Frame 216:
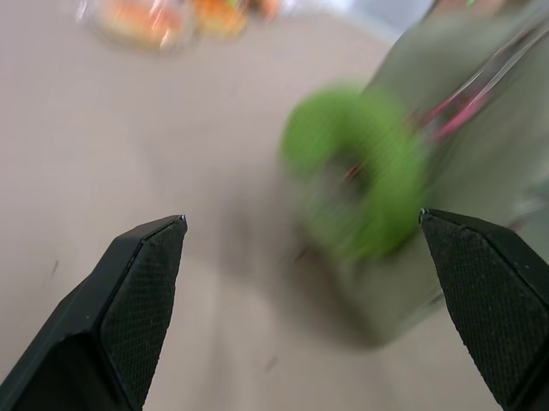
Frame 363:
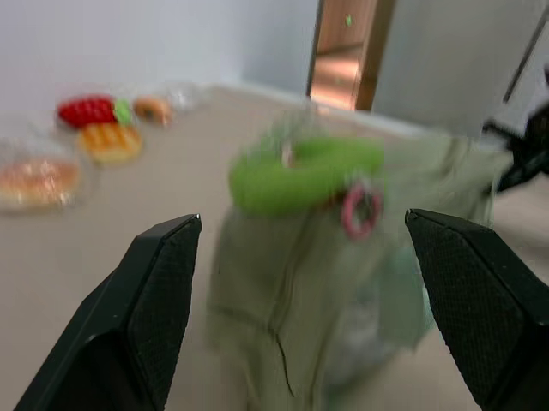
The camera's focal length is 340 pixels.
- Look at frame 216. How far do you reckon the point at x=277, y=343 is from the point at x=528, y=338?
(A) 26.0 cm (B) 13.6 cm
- (B) 13.6 cm
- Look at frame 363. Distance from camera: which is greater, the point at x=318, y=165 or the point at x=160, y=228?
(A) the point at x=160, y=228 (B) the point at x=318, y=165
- (B) the point at x=318, y=165
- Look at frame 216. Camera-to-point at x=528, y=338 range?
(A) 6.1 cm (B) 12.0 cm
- (A) 6.1 cm
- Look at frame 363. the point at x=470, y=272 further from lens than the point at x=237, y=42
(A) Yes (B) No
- (B) No
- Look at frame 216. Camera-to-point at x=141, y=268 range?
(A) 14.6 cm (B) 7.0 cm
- (B) 7.0 cm
